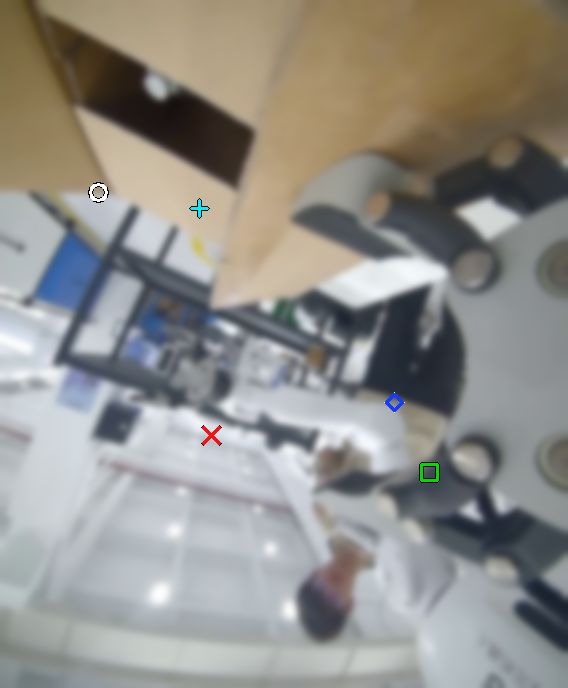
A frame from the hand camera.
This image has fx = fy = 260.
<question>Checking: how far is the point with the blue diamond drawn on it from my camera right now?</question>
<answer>That's 95.5 cm.</answer>
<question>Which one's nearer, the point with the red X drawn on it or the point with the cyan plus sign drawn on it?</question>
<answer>The nearer one is the point with the cyan plus sign drawn on it.</answer>
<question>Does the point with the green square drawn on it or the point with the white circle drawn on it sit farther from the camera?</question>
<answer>The more distant is the point with the white circle drawn on it.</answer>
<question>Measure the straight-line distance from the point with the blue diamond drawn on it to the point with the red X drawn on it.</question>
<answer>It comes to 534.0 cm.</answer>
